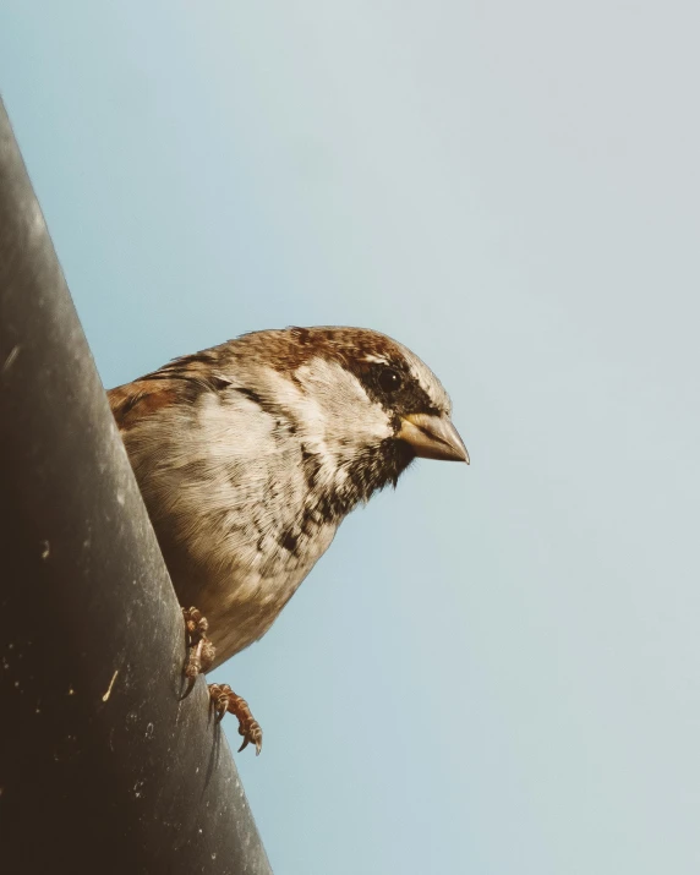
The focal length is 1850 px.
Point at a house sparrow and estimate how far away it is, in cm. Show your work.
Position in the image: (269, 466)
Endpoints: (185, 672), (372, 331)
Apparent size = √((372 - 185)² + (672 - 331)²) = 389 px
Actual size ≈ 7.3 cm
Depth = focal length · actual size / apparent size = 1850 · 7.3 / 389 = 34.7 cm
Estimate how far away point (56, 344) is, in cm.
21.8
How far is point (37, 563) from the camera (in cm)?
22.1
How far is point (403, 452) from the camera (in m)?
0.389
